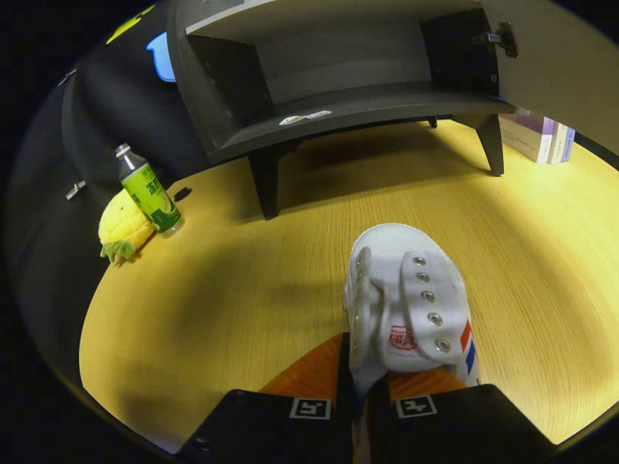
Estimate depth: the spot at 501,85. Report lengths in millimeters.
roughly 156 millimeters
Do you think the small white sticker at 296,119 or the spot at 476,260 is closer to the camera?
the spot at 476,260
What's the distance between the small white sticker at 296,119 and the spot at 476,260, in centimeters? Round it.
roughly 25 centimeters
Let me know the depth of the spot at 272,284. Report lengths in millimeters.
roughly 231 millimeters
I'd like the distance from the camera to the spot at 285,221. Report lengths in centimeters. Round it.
roughly 30 centimeters
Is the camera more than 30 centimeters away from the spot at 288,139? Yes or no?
no
